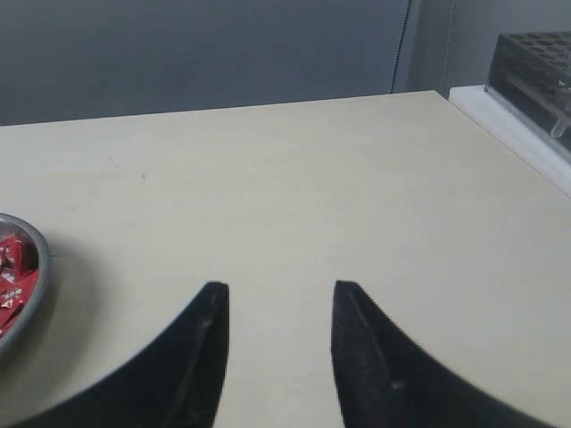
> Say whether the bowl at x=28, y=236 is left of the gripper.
Yes
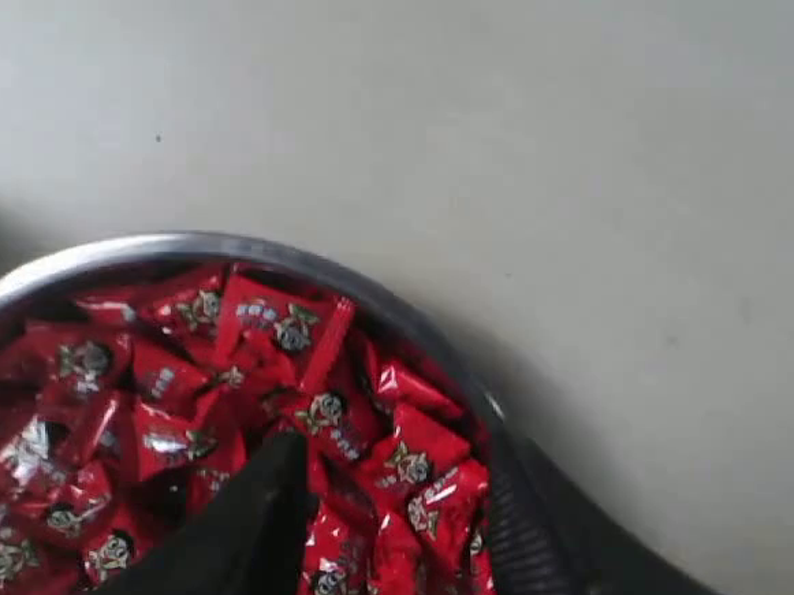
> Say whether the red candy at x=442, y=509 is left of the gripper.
No
